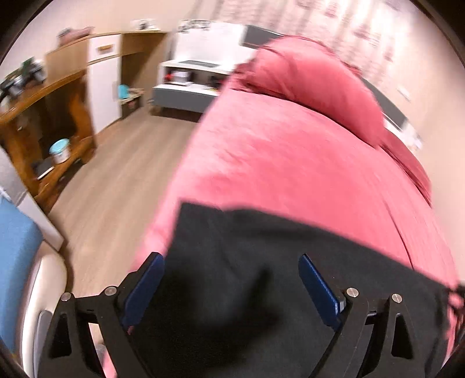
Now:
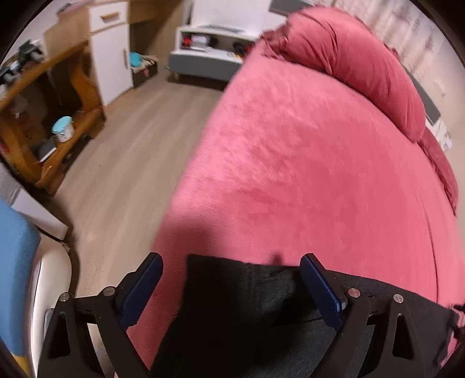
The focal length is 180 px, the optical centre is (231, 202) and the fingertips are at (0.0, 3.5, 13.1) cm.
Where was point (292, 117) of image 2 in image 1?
[251, 135]
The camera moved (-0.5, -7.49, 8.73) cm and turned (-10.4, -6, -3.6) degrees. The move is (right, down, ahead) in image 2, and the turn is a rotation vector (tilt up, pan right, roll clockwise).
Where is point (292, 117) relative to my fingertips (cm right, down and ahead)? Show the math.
In image 1: (251, 135)
Lens distortion: too large to triangulate
Depth by eye ≈ 24.0 cm
Right of the camera ≈ 9.3 cm
Down from the camera ≈ -12.9 cm
From the fingertips = (right, down, depth) − fingertips = (9.3, -12.9, 24.0) − (0.0, 3.5, 13.1) = (9.3, -16.4, 10.9) cm
If I closed now, would that point be between the fingertips? no
